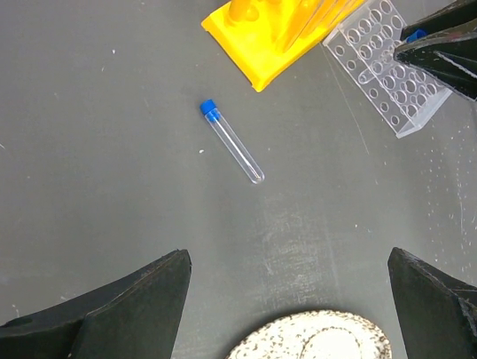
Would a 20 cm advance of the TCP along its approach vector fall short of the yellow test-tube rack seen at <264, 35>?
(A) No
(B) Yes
(B)

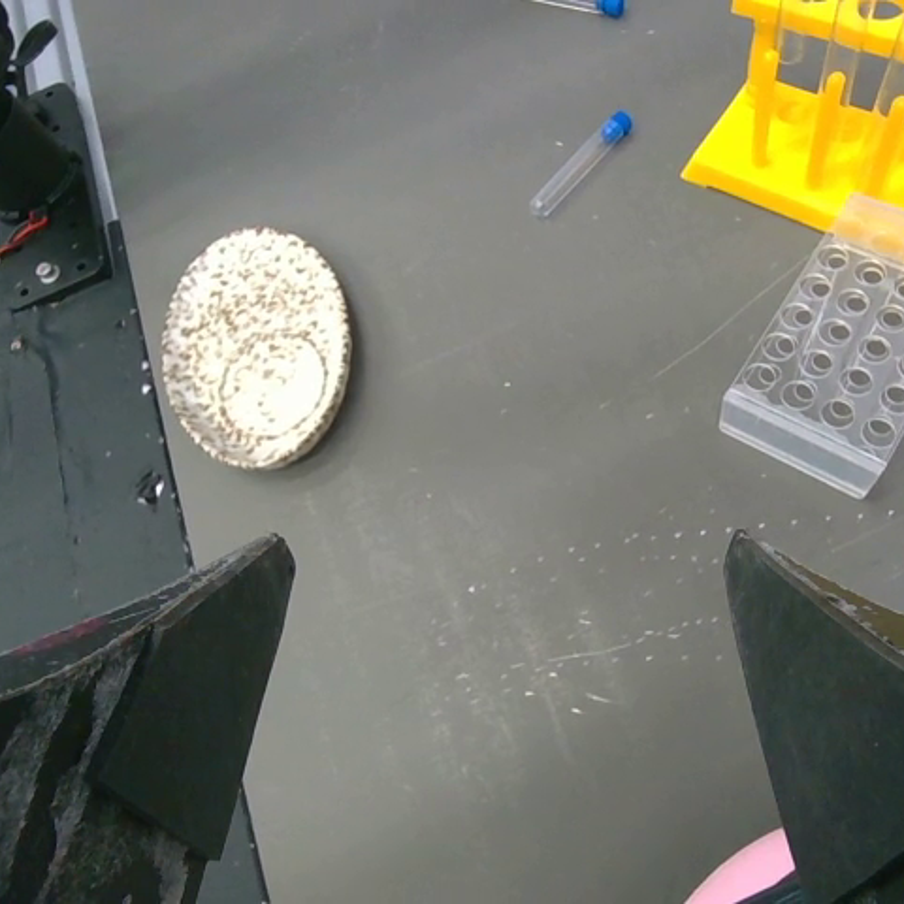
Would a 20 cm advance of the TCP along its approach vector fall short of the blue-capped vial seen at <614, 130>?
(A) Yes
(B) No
(A)

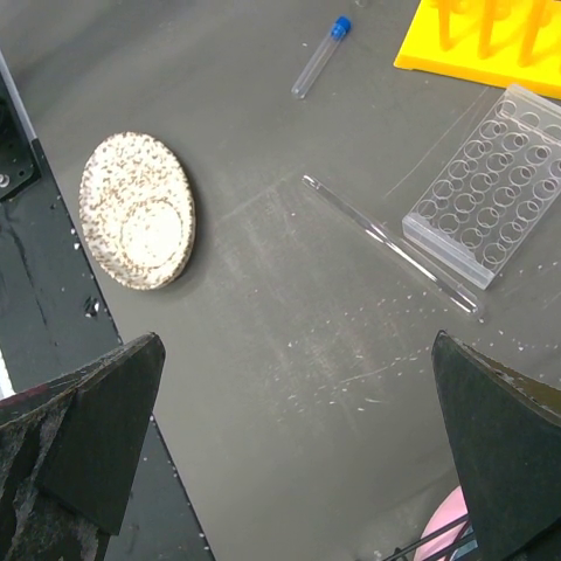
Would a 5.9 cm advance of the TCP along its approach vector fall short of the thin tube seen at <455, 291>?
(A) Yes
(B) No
(A)

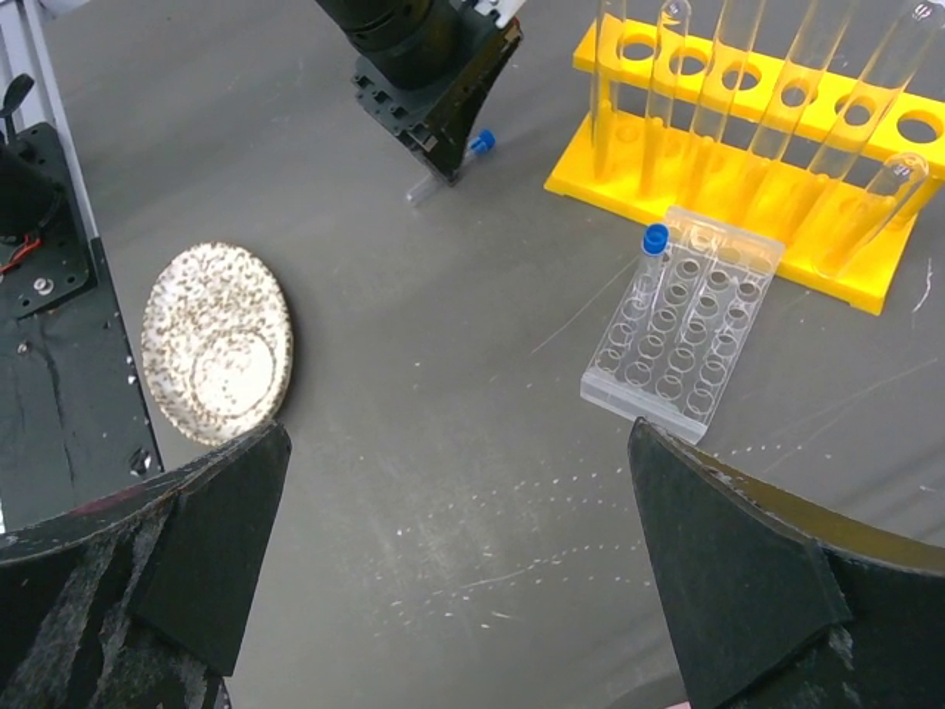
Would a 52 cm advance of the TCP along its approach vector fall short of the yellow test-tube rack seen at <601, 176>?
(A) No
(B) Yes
(A)

